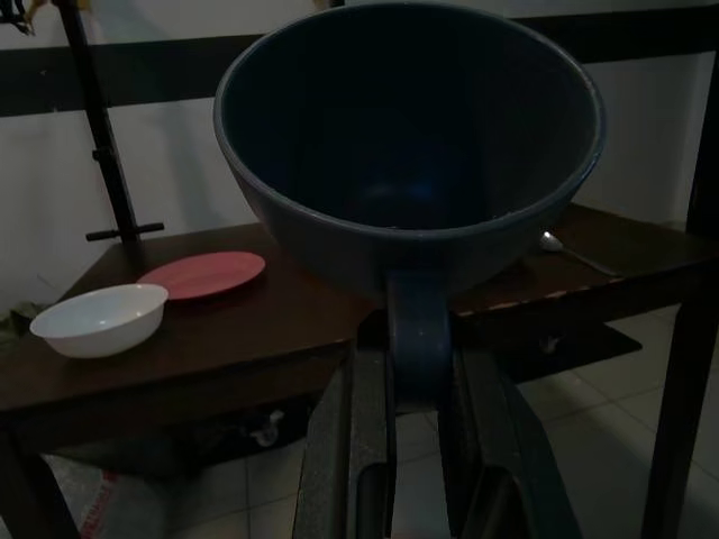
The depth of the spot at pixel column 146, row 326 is 0.536 m.
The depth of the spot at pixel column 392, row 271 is 0.097 m.
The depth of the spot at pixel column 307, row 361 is 0.517 m.
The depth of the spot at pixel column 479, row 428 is 0.072 m.
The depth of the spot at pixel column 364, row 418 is 0.072 m.
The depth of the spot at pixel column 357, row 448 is 0.067 m.
